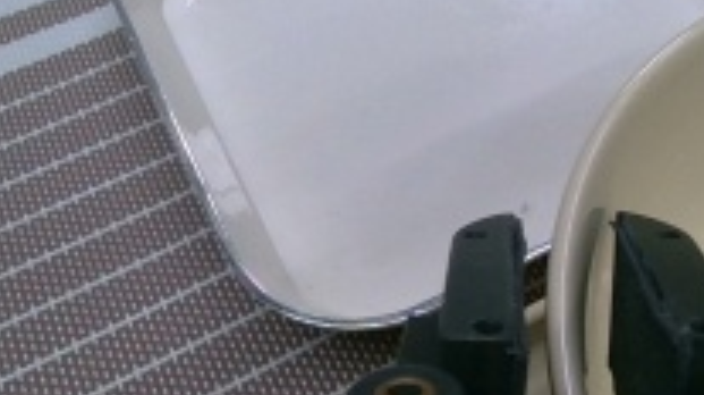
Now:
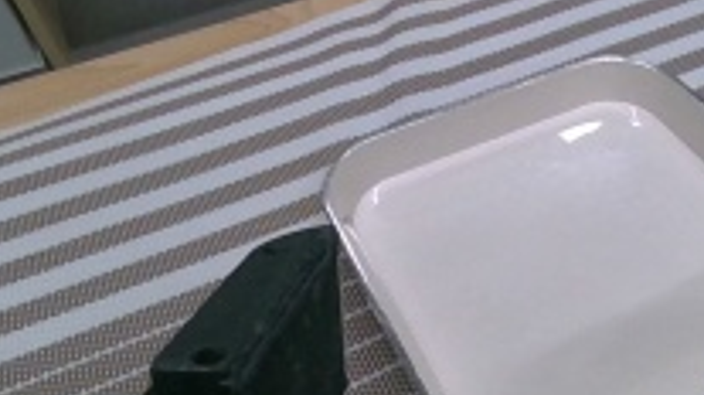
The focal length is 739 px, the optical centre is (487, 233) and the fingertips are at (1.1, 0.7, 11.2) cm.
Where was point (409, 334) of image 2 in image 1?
[215, 153]
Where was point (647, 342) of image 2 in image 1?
[531, 149]
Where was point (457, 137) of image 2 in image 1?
out of view
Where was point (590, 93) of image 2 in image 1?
out of view
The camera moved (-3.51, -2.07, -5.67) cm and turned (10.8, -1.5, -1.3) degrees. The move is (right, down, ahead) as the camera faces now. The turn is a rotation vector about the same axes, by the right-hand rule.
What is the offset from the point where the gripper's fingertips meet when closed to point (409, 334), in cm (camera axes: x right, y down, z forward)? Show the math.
Match in image 1: (215, 153)
Lens distortion: small
Corrected for the turn = (215, 153) rotated by (-10.8, 1.5, 1.3) degrees = (238, 287)
Parallax in x = 238 - 409 = -171 px
Pixels from centre = 238 - 487 = -249 px
Depth = (focal length × move right - pixels from centre × move ahead) / parallax = (739 × (-3.51) - (-249) × (-5.67)) / (-171) = (-2593.89 - 1411.83) / (-171) = -4005.72 / (-171) = 23.4 cm
Right of the camera = (x - centre x) × depth / focal length = (409 - 487) × 23.4 / 739 = -2.5 cm
Down from the camera = (y - centre y) × depth / focal length = (334 - 233) × 23.4 / 739 = 3.2 cm
Offset = (right, down, depth) - fingertips = (-2.5, 3.2, 23.4) - (1.1, 0.7, 11.2) = (-3.6, 2.5, 12.2) cm
Would closing now pinch that exact spot? no
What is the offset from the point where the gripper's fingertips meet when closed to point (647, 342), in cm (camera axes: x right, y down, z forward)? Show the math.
Match in image 1: (531, 149)
Lens distortion: small
Corrected for the turn = (531, 149) rotated by (-10.8, 1.5, 1.3) degrees = (551, 290)
Parallax in x = 551 - 647 = -96 px
Pixels from centre = 551 - 487 = 64 px
Depth = (focal length × move right - pixels from centre × move ahead) / parallax = (739 × (-3.51) - 64 × (-5.67)) / (-96) = (-2593.89 - (-362.88)) / (-96) = -2231.01 / (-96) = 23.2 cm
Right of the camera = (x - centre x) × depth / focal length = (647 - 487) × 23.2 / 739 = 5.0 cm
Down from the camera = (y - centre y) × depth / focal length = (342 - 233) × 23.2 / 739 = 3.4 cm
Offset = (right, down, depth) - fingertips = (5.0, 3.4, 23.2) - (1.1, 0.7, 11.2) = (3.9, 2.7, 12.0) cm
Would closing now pinch that exact spot? no
